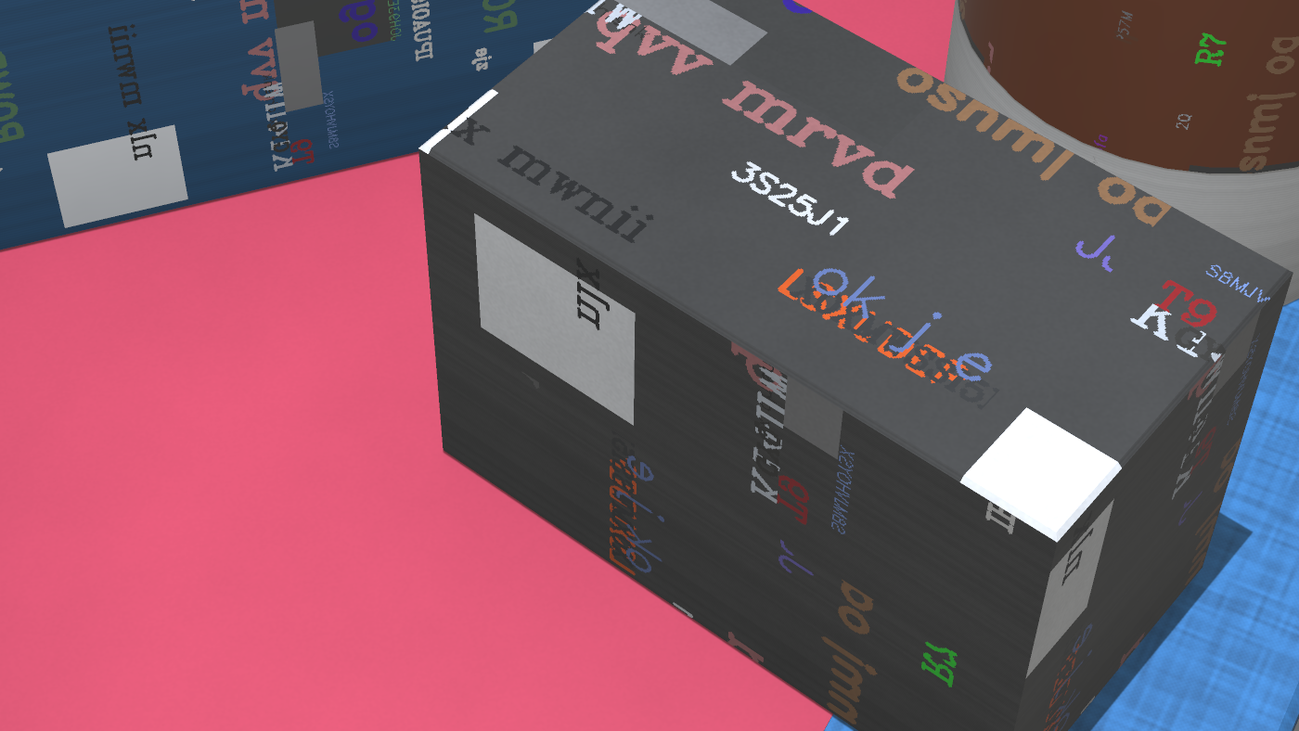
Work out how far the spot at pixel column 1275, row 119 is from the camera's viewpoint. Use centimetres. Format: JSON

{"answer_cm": 44.2}

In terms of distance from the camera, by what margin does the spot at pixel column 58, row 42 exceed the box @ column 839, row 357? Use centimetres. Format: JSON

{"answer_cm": 8.3}

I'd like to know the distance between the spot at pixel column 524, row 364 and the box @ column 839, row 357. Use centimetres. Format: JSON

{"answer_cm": 6.8}

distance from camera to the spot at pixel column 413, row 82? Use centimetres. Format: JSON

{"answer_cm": 49.3}

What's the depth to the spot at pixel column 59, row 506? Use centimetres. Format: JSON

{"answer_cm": 45.2}

